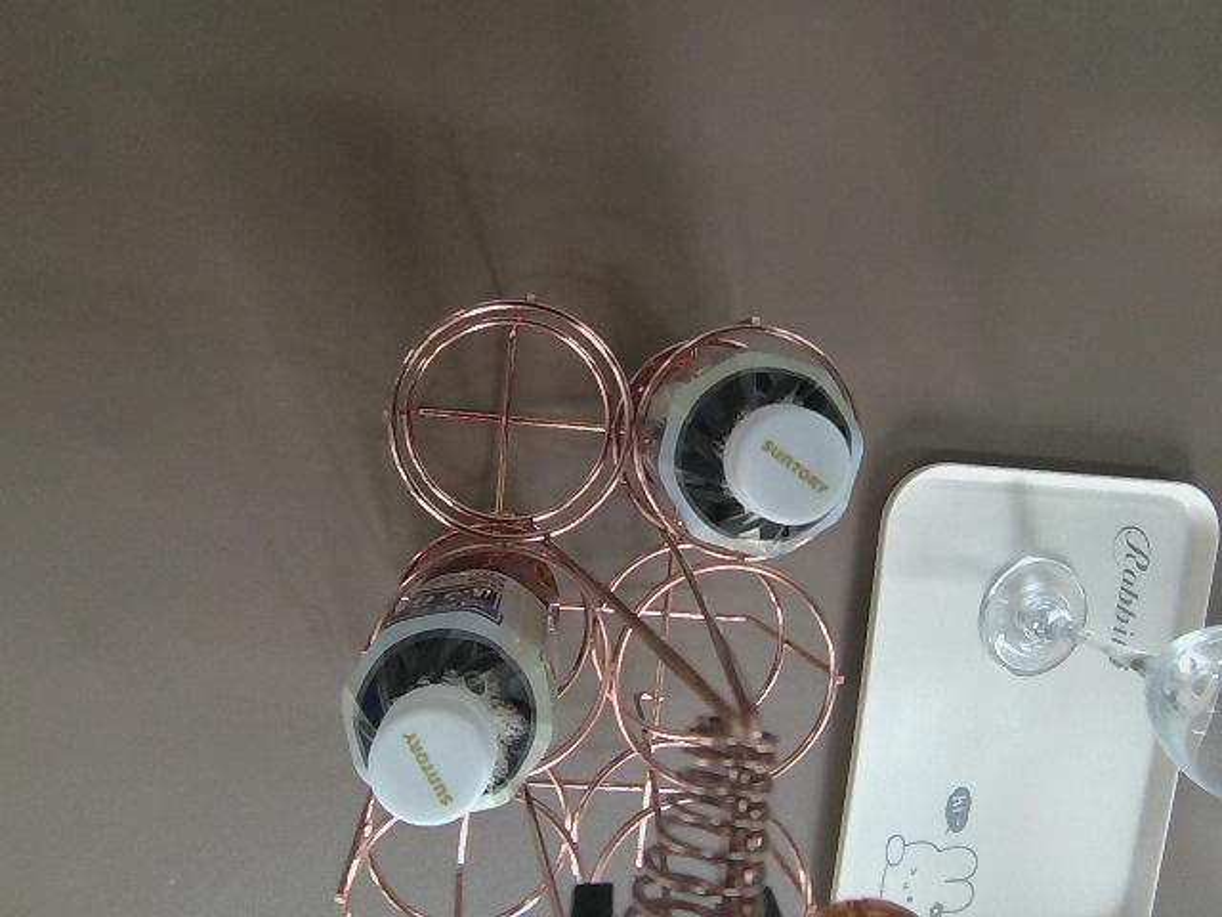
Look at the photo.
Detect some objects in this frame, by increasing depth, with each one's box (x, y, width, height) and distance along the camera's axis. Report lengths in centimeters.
bottle with white cap: [342, 550, 216, 275], 22.5 cm
bottle with white cap: [634, 329, 229, 229], 24.3 cm
copper wire bottle rack: [336, 298, 506, 619], 45.9 cm
clear wine glass: [980, 558, 242, 241], 50.6 cm
white rectangular tray: [832, 464, 386, 453], 51.9 cm

